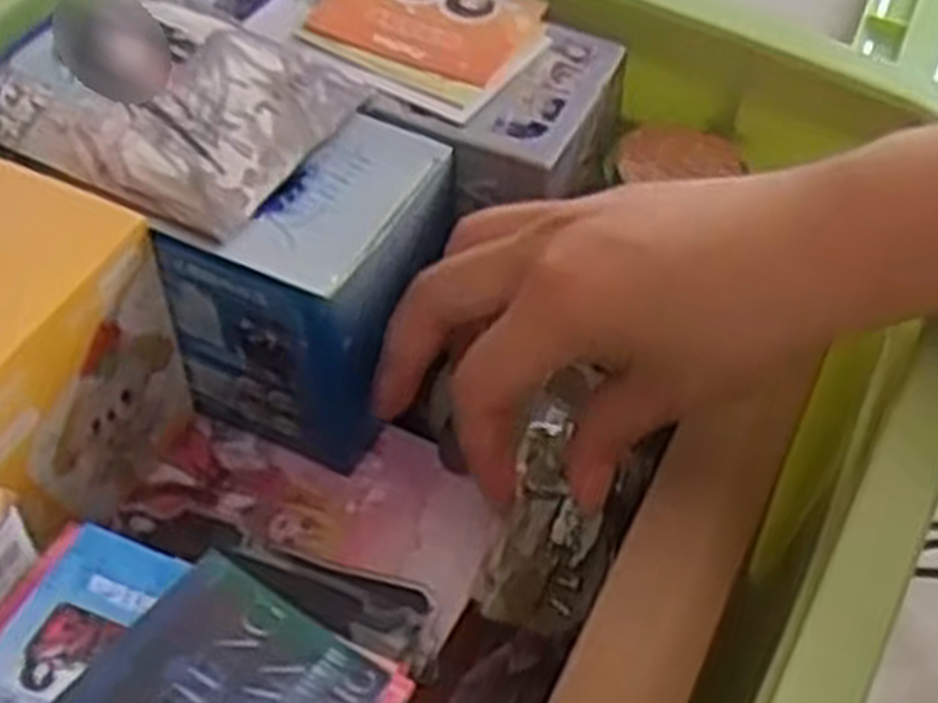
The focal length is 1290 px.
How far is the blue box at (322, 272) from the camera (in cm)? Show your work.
Opposite edges: (359, 114), (248, 433)
Actual size: about 10.9 cm
Size in pixels = sqrt((359 - 248)^2 + (433 - 114)^2) = 338 px
Depth = focal length * actual size / size in pixels = 1290 * 10.9 / 338 = 41.6 cm
